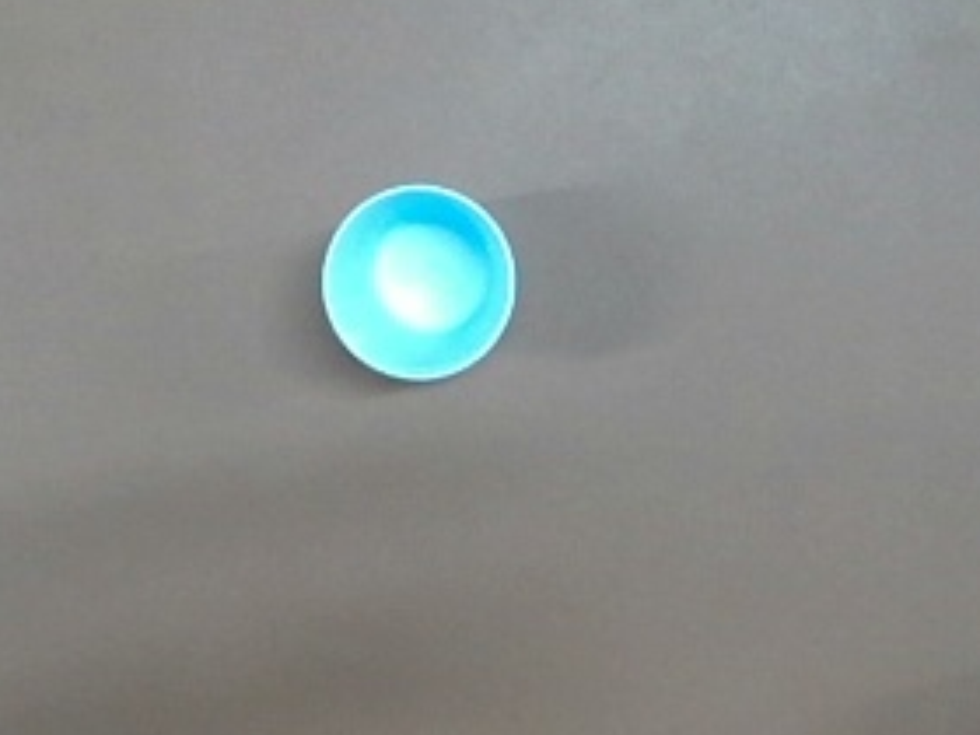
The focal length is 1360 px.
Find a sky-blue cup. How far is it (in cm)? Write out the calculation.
Position in the image: (418, 281)
Opposite edges: (349, 214), (487, 352)
Size in pixels = sqrt((487 - 349)**2 + (352 - 214)**2) = 195 px
Actual size ~ 8.3 cm
Depth = focal length * actual size / size in pixels = 1360 * 8.3 / 195 = 57.9 cm
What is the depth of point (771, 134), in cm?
60.1
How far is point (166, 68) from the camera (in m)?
0.604
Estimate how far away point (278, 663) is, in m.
0.654
